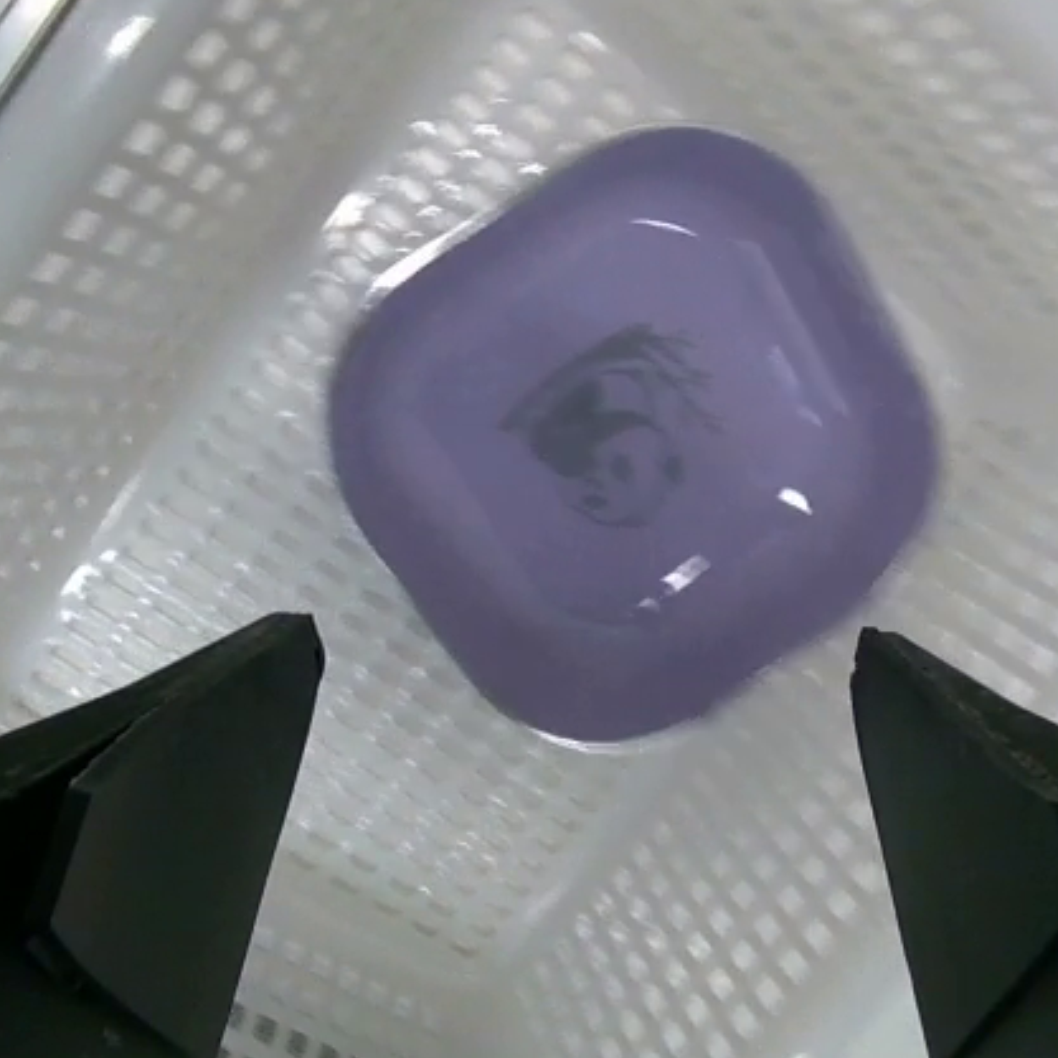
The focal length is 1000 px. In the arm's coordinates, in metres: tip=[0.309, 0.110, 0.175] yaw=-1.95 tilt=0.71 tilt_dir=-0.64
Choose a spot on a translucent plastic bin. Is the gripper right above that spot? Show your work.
Translucent plastic bin: pixel (69, 475)
Where the gripper would land: (497, 502)
Offset right in the image ~ -0.111 m
Offset up in the image ~ 0.011 m
Image right, in the arm's axes = (cos(yaw), sin(yaw)) = (cos(-1.95), sin(-1.95)) = (-0.370, -0.929)
Image up, in the arm's axes = (-sin(yaw), cos(yaw)) = (0.929, -0.370)
Move = offset right * image right + offset up * image up = -0.111 * (-0.370, -0.929) + 0.011 * (0.929, -0.370) = (0.051, 0.099) m
Goal = tip + move = (0.309, 0.110) + (0.051, 0.099) = (0.360, 0.209) m
Distance to move = sqrt(0.051**2 + 0.099**2) = 0.111 m
Lined up (within 0.02 m)? 0.111 >= 0.02, so no
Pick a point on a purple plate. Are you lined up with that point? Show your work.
Purple plate: pixel (633, 430)
Where the gripper would land: (497, 502)
Offset right in the image ~ 0.038 m
Offset up in the image ~ 0.020 m
Image right, in the arm's axes = (cos(yaw), sin(yaw)) = (cos(-1.95), sin(-1.95)) = (-0.370, -0.929)
Image up, in the arm's axes = (-sin(yaw), cos(yaw)) = (0.929, -0.370)
Move = offset right * image right + offset up * image up = 0.038 * (-0.370, -0.929) + 0.020 * (0.929, -0.370) = (0.005, -0.043) m
Goal = tip + move = (0.309, 0.110) + (0.005, -0.043) = (0.314, 0.067) m
Distance to move = sqrt(0.005**2 + (-0.043)**2) = 0.043 m
Lined up (within 0.02 m)? 0.043 >= 0.02, so no
